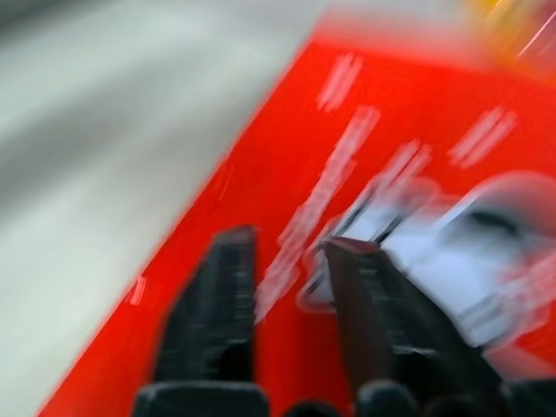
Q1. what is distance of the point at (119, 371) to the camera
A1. Estimated at 123 millimetres.

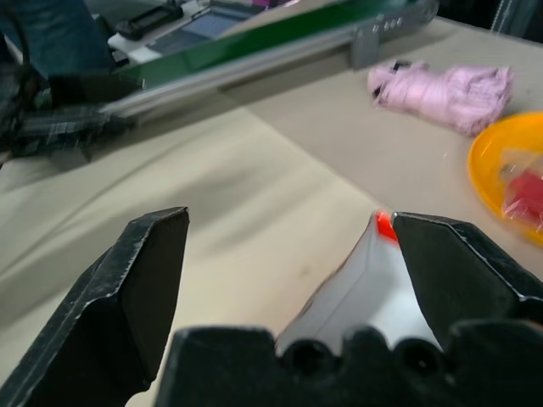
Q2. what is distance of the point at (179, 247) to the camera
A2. Estimated at 92 millimetres.

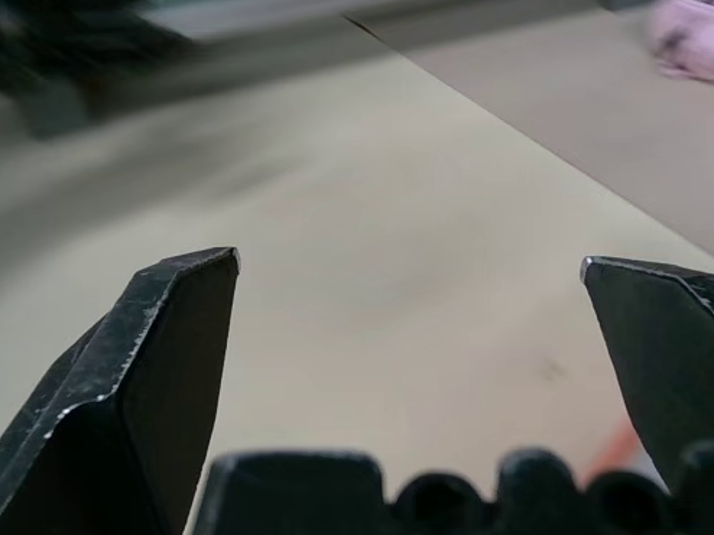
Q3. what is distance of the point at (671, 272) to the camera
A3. Estimated at 80 millimetres.

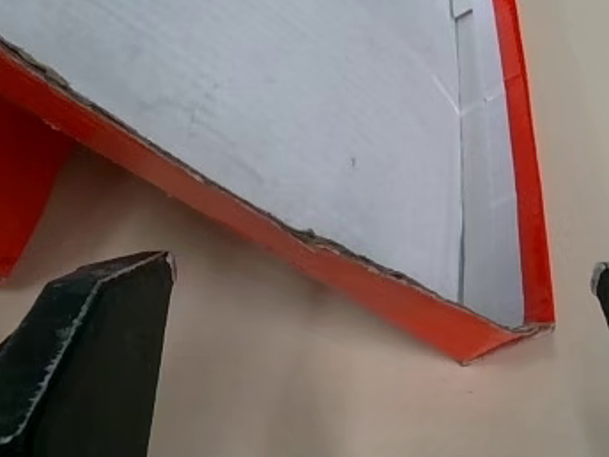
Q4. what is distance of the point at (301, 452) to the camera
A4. Estimated at 149 millimetres.

